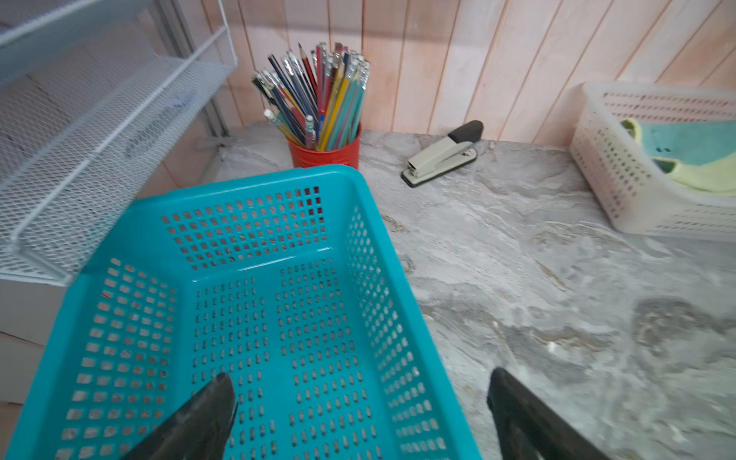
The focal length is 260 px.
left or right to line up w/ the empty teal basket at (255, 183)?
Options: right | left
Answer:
left
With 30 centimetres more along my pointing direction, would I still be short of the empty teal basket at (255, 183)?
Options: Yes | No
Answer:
No
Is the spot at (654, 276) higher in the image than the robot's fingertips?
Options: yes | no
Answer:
yes
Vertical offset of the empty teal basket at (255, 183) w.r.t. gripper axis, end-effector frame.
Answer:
up: 1.3 centimetres
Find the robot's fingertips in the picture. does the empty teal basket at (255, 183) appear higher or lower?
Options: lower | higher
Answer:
higher
